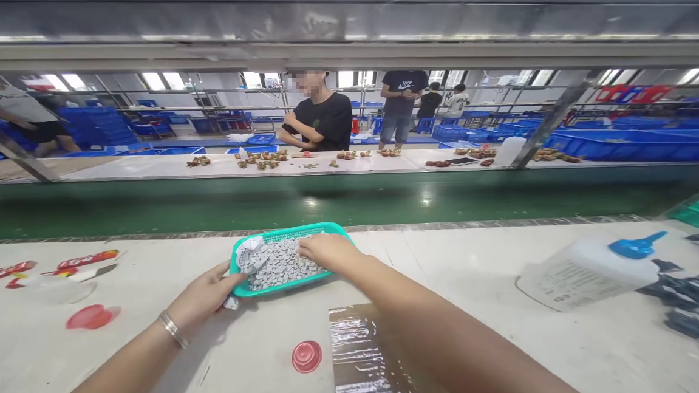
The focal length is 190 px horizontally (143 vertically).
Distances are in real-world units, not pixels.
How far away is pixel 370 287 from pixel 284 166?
832 mm

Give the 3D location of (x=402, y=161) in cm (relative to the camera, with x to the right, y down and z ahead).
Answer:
(26.3, -23.2, 98.7)

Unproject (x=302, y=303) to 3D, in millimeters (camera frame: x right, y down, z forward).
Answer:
(-79, 235, 307)

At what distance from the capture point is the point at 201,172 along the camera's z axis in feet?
2.695

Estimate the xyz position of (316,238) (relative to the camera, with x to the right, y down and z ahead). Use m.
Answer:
(-0.056, 0.092, 0.312)

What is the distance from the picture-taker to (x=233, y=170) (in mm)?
864

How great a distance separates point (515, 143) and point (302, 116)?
1.136m

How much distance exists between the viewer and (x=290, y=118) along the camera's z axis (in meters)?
1.201

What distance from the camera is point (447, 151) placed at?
119.4cm

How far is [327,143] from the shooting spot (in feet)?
3.890

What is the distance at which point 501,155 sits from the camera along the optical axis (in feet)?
3.116

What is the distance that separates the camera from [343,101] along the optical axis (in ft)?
3.724

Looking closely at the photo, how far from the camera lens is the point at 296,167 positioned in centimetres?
90.5

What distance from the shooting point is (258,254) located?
355 mm

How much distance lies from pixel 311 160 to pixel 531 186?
1192mm
